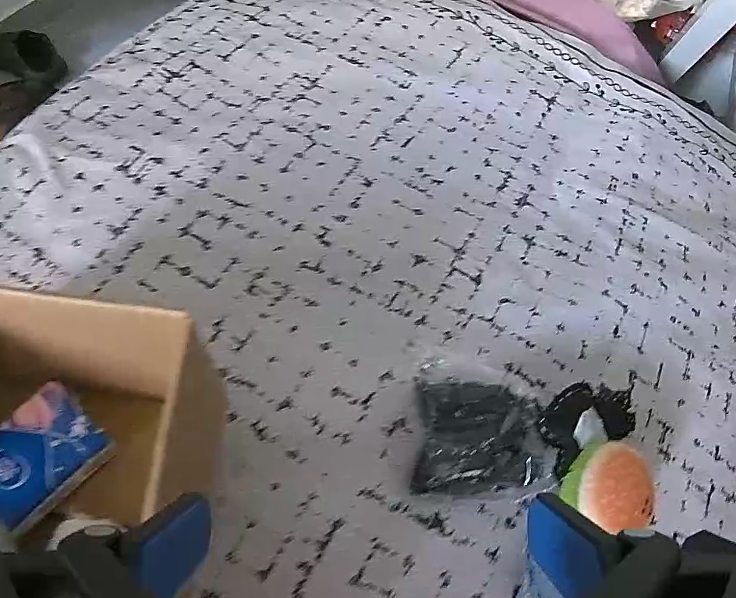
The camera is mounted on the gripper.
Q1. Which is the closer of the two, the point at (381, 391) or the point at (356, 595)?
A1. the point at (356, 595)

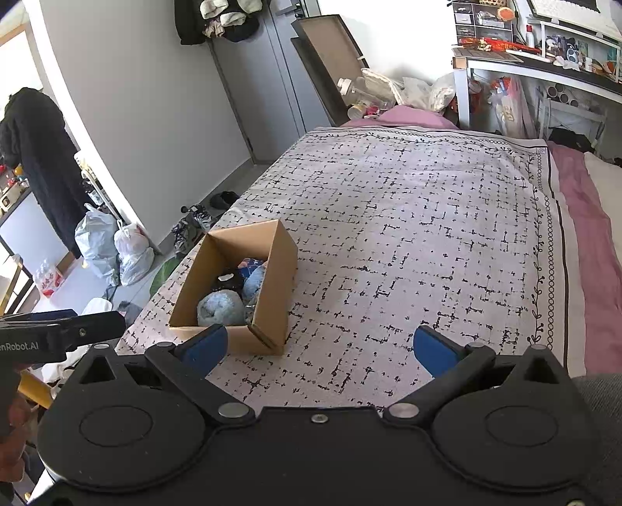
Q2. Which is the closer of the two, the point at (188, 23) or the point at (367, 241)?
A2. the point at (367, 241)

